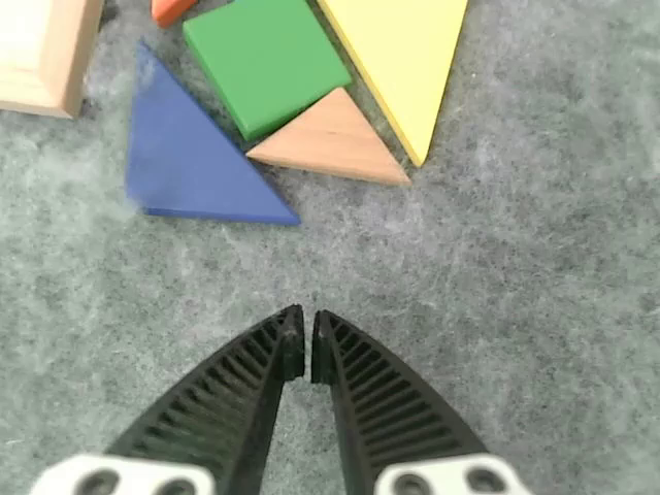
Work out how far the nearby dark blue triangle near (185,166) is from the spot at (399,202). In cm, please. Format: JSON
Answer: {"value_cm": 6.1}
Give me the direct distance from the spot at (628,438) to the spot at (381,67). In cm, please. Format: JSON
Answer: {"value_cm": 12.9}
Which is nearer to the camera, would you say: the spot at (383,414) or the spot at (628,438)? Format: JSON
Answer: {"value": "spot at (383,414)"}
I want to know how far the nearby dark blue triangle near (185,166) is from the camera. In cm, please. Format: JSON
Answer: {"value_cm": 12.7}
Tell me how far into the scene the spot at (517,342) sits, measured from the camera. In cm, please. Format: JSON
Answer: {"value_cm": 13.5}
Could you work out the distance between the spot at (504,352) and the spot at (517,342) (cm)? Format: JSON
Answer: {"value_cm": 0.5}
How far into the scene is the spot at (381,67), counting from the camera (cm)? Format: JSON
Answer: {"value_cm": 13.5}
